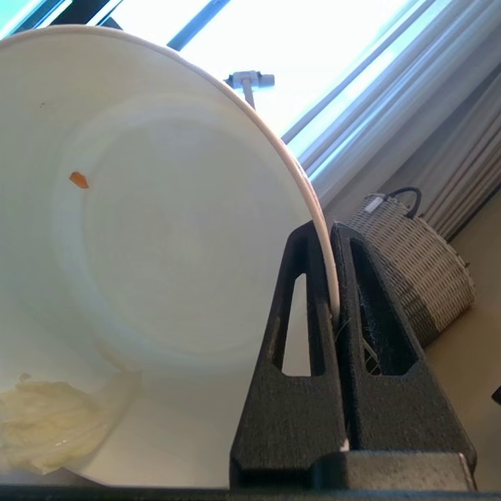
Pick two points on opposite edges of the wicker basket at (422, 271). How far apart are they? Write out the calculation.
Physical size ≈ 43.5 cm
Opposite edges: (374, 193), (453, 320)
Apparent size = √((453 − 374)² + (320 − 193)²) = 150 px
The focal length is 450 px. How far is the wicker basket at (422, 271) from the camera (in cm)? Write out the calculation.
Depth = focal length × physical size / apparent size = 450 × 43.5 / 150 = 130.5 cm
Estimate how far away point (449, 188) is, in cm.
160.2
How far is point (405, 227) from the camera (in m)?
1.276
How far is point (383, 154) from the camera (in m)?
1.675
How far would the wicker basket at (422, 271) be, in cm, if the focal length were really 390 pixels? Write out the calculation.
Depth = focal length × physical size / apparent size = 390 × 43.5 / 150 = 113.1 cm
